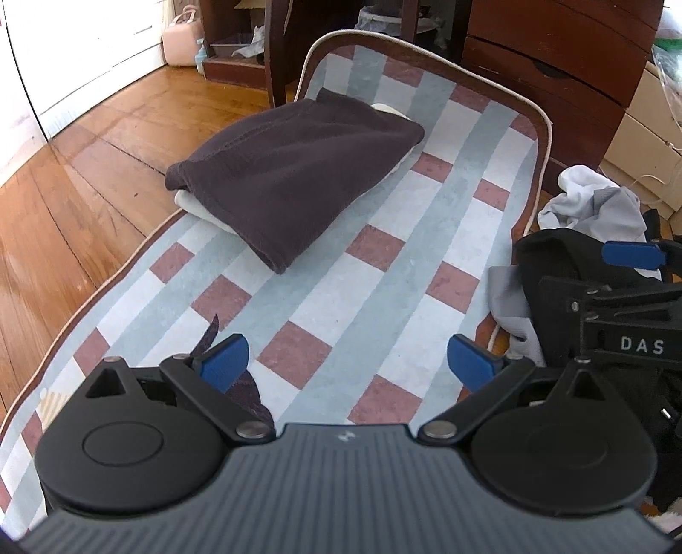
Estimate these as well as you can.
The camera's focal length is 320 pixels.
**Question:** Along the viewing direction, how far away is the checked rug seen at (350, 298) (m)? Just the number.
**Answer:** 0.46

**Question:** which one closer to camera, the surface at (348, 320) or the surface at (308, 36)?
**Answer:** surface at (348, 320)

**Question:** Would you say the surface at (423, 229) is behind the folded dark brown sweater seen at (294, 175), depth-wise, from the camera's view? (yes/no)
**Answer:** Yes.

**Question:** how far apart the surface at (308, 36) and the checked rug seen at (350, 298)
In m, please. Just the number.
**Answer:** 0.88

